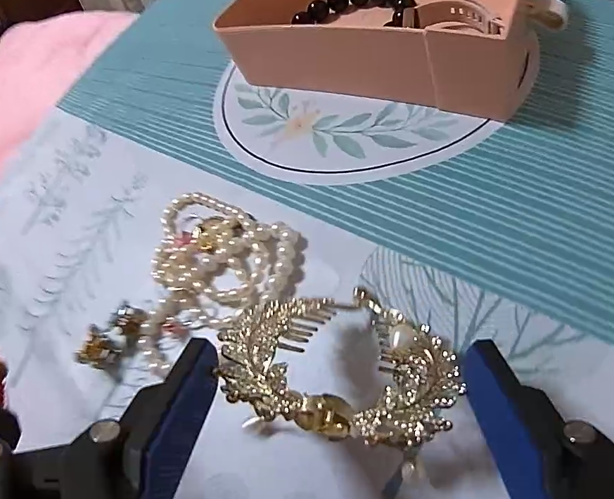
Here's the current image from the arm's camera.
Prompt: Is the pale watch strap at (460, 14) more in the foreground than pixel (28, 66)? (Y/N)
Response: Y

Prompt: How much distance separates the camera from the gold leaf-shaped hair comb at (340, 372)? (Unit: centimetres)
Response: around 15.4 cm

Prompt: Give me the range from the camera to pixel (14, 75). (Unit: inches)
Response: around 38.5 in

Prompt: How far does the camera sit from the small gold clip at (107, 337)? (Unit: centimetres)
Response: around 19.1 cm

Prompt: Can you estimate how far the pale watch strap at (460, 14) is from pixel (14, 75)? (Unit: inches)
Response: around 50.5 in

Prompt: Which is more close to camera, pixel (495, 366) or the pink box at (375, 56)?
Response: pixel (495, 366)

